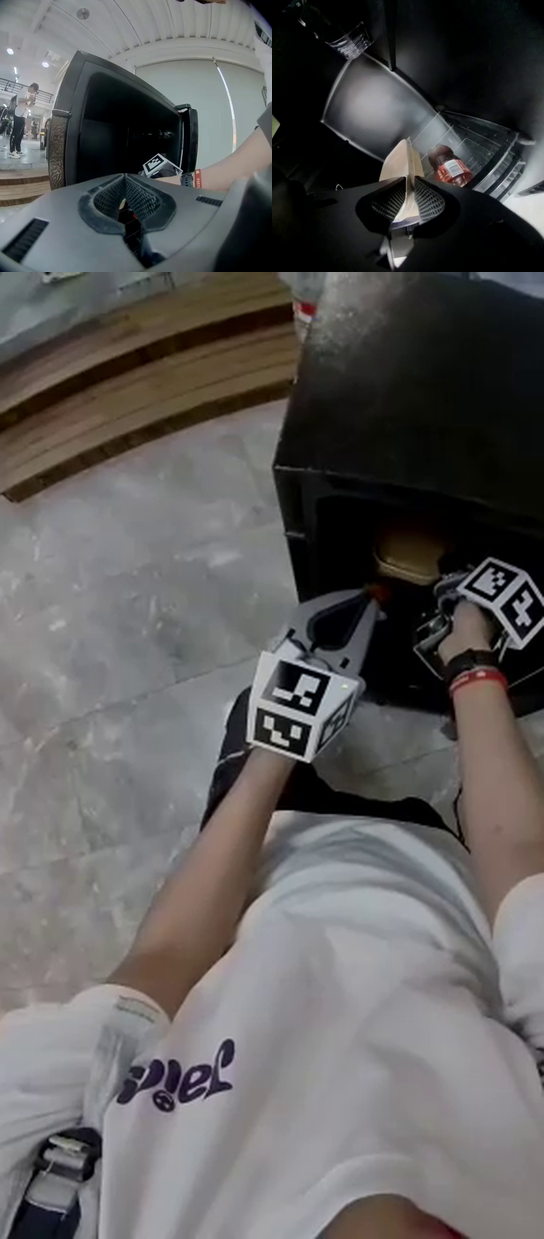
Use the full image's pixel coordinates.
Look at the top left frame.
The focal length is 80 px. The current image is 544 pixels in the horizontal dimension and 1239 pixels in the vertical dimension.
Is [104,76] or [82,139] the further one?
[82,139]

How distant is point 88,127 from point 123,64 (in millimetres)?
2207

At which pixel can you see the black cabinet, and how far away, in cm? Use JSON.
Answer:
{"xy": [60, 143], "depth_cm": 7.4}

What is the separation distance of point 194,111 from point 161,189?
0.353 metres

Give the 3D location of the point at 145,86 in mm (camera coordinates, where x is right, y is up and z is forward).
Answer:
(26, 119, 176)

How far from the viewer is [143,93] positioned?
176mm

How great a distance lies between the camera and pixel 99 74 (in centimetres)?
10.8

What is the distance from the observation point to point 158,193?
0.213 feet

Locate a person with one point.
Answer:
(20, 119)

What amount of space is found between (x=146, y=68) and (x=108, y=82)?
7.189ft

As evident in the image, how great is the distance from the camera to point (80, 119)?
9.2 cm

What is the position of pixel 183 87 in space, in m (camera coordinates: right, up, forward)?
(0.930, 0.903, 1.319)

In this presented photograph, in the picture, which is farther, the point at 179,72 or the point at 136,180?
the point at 179,72

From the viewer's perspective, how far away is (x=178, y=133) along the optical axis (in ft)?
1.043

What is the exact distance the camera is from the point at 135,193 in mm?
83

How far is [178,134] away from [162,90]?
1.500 m

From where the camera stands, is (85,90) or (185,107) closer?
(85,90)

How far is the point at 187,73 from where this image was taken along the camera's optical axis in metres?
1.303

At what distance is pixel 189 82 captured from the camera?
50.25 inches
